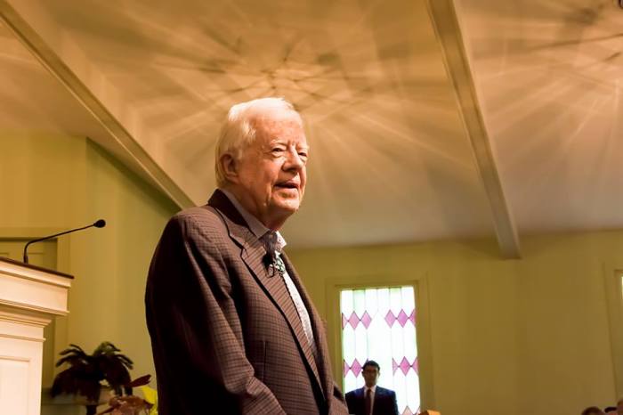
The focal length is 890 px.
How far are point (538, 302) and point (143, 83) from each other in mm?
5406

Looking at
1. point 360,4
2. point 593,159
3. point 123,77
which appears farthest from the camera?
point 593,159

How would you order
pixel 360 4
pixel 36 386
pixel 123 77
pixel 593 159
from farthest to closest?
pixel 593 159, pixel 123 77, pixel 360 4, pixel 36 386

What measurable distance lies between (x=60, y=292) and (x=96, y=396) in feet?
7.21

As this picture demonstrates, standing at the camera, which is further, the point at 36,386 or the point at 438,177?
the point at 438,177

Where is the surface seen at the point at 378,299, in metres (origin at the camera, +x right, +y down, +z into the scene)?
(0.77, 1.06, 10.30)

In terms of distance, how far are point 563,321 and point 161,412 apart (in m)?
8.77

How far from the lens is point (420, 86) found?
6.05m

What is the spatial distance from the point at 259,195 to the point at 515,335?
8.57 metres

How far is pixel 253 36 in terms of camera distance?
5.48 meters

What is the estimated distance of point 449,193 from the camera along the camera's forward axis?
834cm

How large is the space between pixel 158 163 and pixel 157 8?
2279 millimetres

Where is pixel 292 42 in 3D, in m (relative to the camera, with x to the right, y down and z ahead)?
(-0.12, -1.02, 5.53)

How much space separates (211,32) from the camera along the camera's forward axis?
541 centimetres

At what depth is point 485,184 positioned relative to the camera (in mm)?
7426

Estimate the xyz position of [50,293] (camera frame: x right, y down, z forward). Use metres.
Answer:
(-1.25, 0.41, 4.27)

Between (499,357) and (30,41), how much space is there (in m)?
6.30

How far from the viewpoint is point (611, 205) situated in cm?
879

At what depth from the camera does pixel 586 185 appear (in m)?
8.17

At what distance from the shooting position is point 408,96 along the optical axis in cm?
623

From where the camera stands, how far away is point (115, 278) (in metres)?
7.41

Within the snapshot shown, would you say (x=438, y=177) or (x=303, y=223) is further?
(x=303, y=223)

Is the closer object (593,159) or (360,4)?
(360,4)
